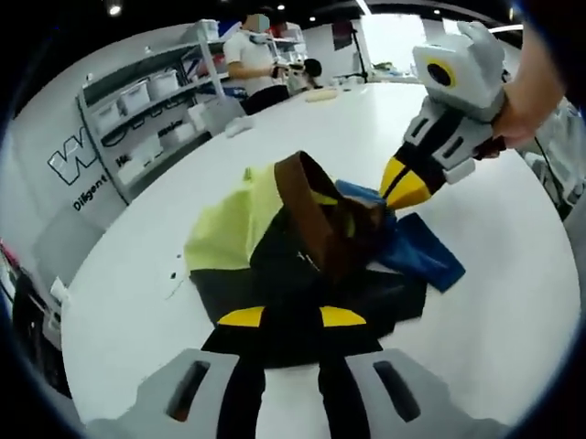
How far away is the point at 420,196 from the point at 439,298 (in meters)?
0.089

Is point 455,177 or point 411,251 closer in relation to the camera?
point 455,177

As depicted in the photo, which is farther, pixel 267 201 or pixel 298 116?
pixel 298 116

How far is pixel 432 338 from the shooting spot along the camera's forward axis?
10.0 cm

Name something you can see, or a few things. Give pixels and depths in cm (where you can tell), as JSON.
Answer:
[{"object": "person", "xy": [255, 55], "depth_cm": 93.9}, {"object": "garment", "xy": [311, 247], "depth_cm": 11.0}, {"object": "white table", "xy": [127, 302]}]

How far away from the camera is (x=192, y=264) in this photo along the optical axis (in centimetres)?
15.8

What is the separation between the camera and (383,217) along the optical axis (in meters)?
0.146

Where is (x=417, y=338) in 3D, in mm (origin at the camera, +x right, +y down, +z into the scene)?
(91, 90, 105)

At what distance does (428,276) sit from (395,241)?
0.046 meters

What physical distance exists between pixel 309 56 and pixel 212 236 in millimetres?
5484

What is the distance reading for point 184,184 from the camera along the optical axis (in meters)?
0.455

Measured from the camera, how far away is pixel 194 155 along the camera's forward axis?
0.676 meters

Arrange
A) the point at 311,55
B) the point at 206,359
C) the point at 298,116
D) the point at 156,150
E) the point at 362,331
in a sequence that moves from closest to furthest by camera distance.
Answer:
the point at 206,359 < the point at 362,331 < the point at 298,116 < the point at 156,150 < the point at 311,55

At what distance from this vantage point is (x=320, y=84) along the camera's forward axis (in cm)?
167.5

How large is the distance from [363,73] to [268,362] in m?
2.205

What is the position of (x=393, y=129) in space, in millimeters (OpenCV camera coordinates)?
(233, -218, 392)

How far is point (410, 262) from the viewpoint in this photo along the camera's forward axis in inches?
5.49

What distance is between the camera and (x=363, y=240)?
0.471ft
